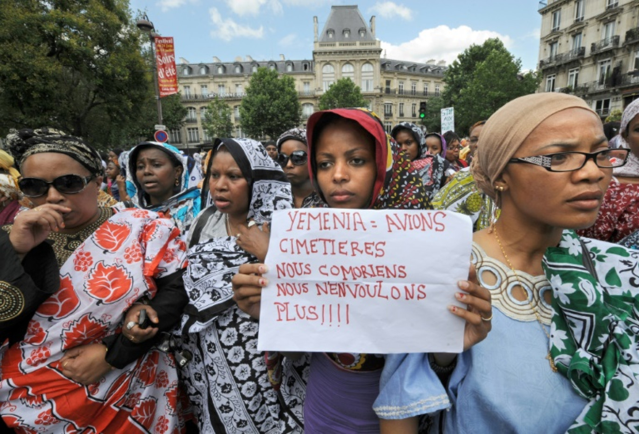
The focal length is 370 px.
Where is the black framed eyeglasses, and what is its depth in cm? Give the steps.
Location: (577, 160)
Endpoints: (508, 161), (627, 157)
Apparent span = √((627 - 508)² + (161 - 157)²) = 119 px
True span ≈ 15.1 cm
Depth = focal length · true span / apparent span = 370 · 15.1 / 119 = 46.9 cm
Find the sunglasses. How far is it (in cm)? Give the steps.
Location: (57, 183)
Endpoints: (20, 187), (93, 178)
Apparent span = √((93 - 20)² + (187 - 178)²) = 74 px
True span ≈ 12.8 cm
Depth = focal length · true span / apparent span = 370 · 12.8 / 74 = 64.0 cm
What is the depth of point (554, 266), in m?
0.48
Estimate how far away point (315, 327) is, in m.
0.47
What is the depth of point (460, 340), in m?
0.45
